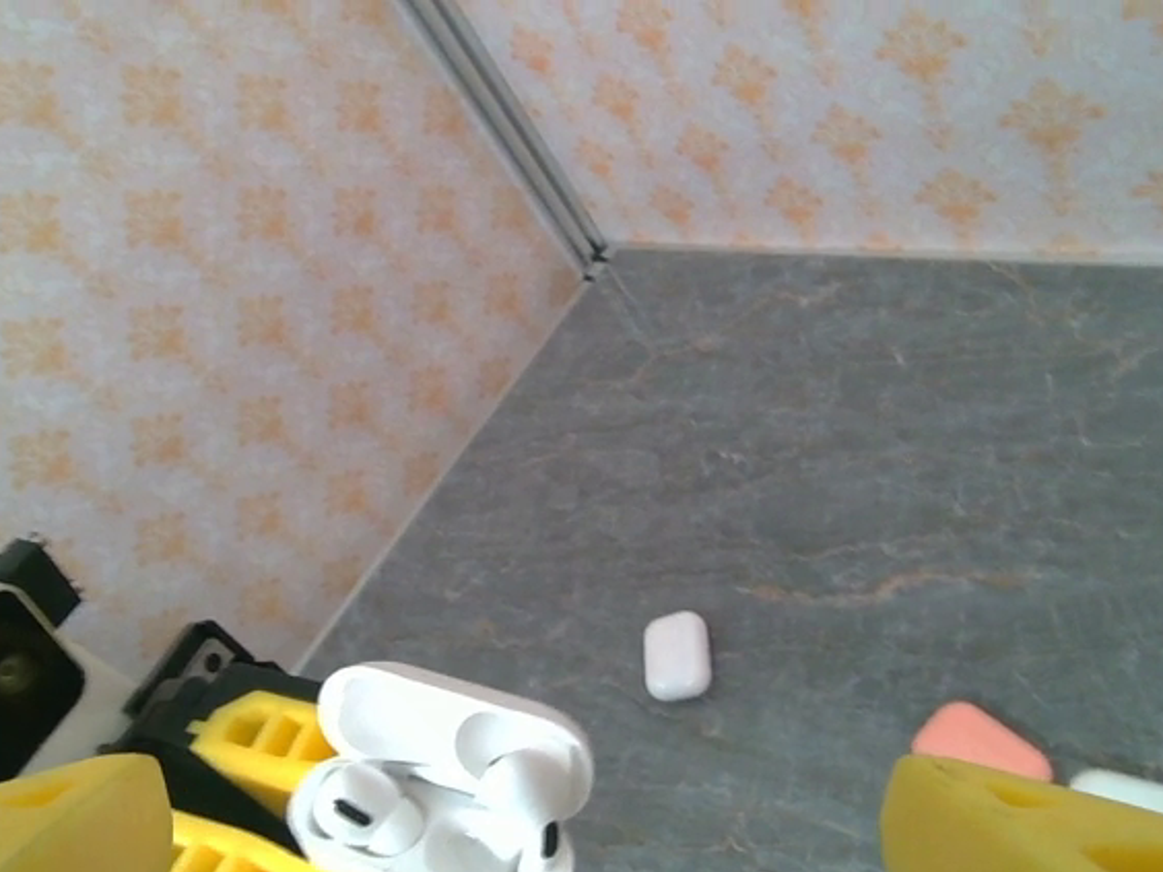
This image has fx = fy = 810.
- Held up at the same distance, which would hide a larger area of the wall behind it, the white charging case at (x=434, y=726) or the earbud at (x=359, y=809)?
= the white charging case
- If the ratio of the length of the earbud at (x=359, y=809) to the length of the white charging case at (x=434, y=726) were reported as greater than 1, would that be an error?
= yes
